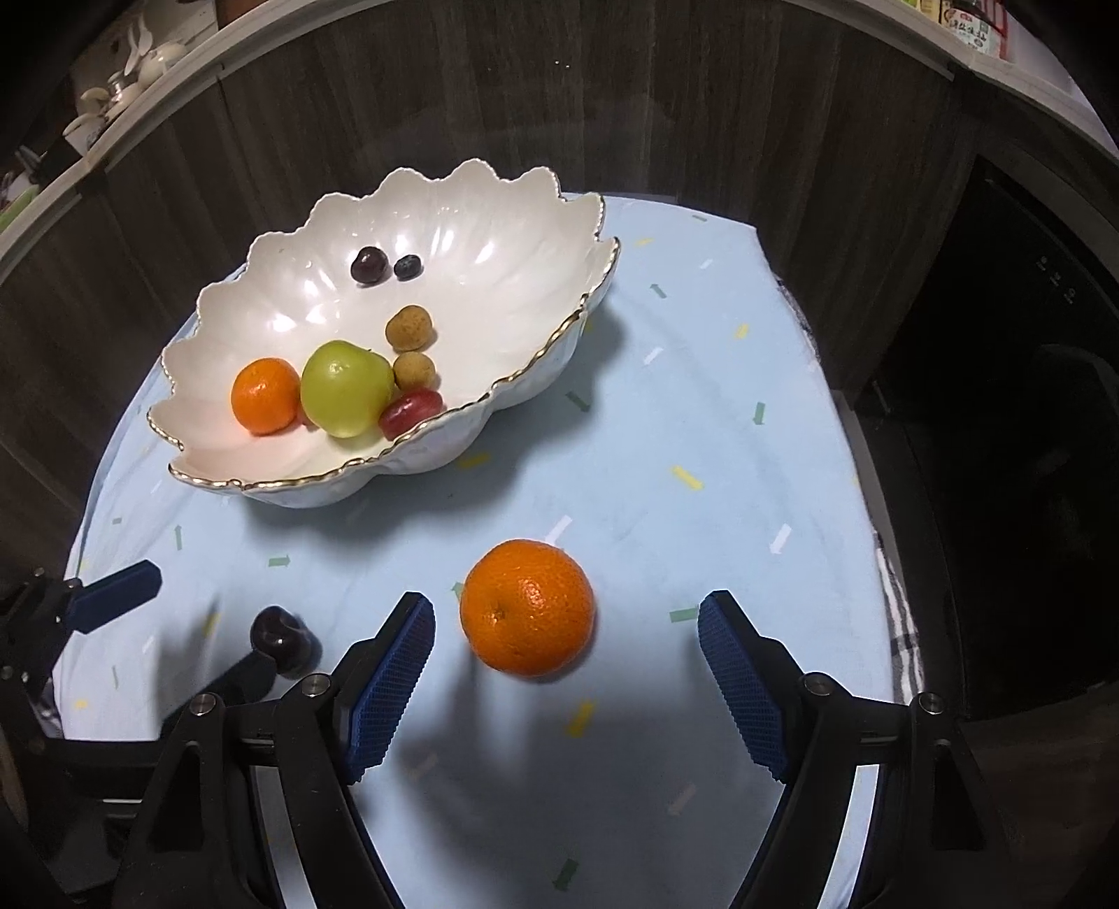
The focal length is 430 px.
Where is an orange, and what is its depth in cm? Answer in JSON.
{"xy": [526, 604], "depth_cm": 13.1}
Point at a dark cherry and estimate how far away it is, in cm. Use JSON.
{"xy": [371, 263], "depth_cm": 26.6}
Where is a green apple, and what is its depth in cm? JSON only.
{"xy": [347, 380], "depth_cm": 17.6}
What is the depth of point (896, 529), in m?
0.566
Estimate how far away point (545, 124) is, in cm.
37.9
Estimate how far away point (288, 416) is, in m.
0.205
